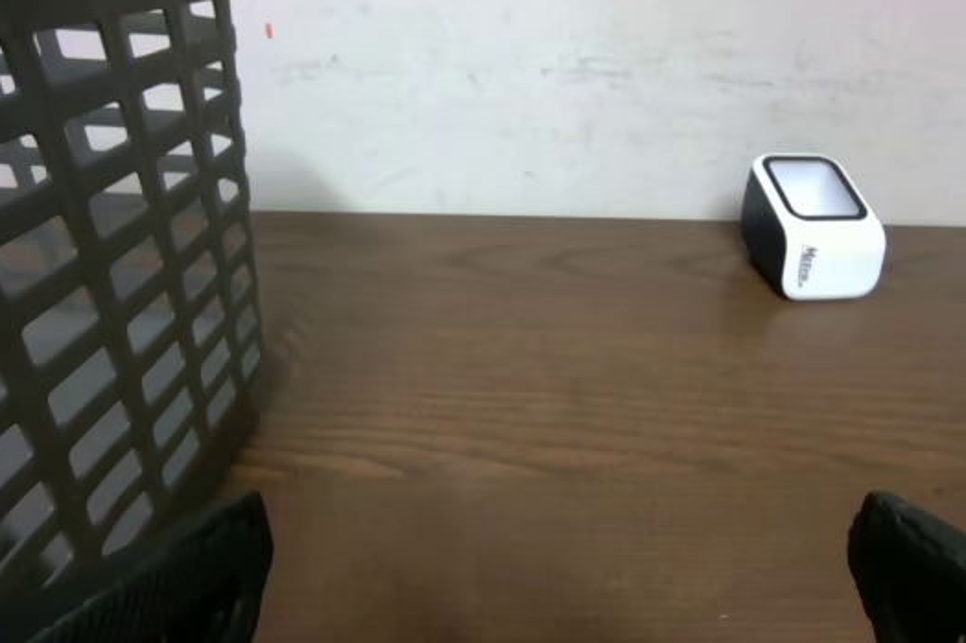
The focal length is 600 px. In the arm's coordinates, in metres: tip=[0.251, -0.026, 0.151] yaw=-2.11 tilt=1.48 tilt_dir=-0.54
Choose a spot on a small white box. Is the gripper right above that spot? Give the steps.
Small white box: pixel (815, 236)
Spot straight below the gripper: below the picture
Error right in the picture ≈ 0.204 m
Error up in the picture ≈ 0.361 m
Picture right, in the arm's axes = (cos(yaw), sin(yaw)) = (cos(-2.11), sin(-2.11)) = (-0.513, -0.858)
Picture up, in the arm's axes = (-sin(yaw), cos(yaw)) = (0.858, -0.513)
Move = error right × picture right + error up × picture up = 0.204 × (-0.513, -0.858) + 0.361 × (0.858, -0.513) = (0.205, -0.360) m
Target = tip + move = (0.251, -0.026) + (0.205, -0.360) = (0.456, -0.386) m
Length of the move = √(0.205² + (-0.360)²) = 0.414 m
Lined up (within 0.02 m)? 0.414 ≥ 0.02, so no
